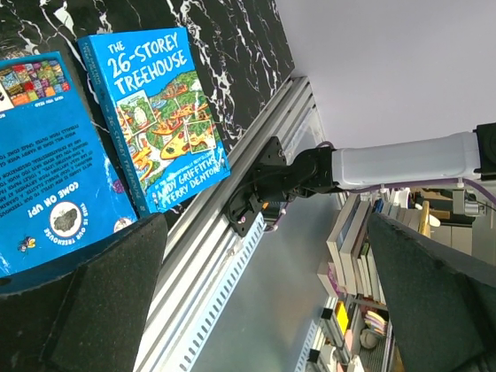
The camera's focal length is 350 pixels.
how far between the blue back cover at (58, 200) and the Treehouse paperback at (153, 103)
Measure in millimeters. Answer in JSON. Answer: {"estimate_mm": 152}
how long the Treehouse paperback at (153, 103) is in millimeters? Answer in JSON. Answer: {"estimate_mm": 196}
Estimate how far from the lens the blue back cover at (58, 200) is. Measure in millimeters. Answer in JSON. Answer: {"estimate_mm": 282}
